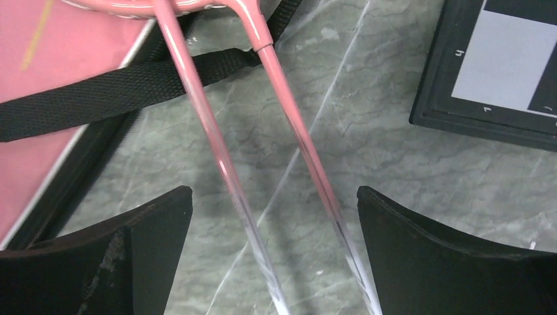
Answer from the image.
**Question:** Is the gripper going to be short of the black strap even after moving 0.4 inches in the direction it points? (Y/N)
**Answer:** Y

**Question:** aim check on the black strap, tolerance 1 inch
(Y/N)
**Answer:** N

